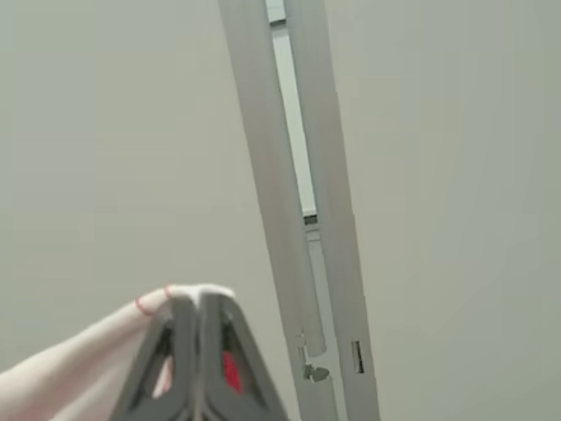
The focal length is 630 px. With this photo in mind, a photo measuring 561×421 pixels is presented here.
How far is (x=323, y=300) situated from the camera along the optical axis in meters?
0.595

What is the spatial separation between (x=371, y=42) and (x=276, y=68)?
0.078m

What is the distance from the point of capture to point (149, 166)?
573mm

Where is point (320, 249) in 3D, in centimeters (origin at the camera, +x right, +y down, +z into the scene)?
(3.6, 3.6, 58.4)

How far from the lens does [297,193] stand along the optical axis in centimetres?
56.5

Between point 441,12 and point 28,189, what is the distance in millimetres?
395

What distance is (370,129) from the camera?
554 mm

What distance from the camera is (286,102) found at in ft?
1.829

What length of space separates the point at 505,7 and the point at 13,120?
42.8cm

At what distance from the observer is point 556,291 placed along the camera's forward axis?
0.562 meters

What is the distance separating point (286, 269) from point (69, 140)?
0.235m

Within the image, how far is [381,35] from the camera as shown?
53.6 centimetres

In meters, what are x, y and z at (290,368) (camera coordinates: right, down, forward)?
(0.010, 0.152, 0.607)

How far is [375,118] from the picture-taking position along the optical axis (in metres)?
0.552

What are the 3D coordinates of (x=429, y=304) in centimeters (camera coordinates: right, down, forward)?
(13.0, 8.4, 58.0)

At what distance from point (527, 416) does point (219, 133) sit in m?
0.372

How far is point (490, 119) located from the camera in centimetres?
54.0

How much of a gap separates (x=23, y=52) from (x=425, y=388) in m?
0.482
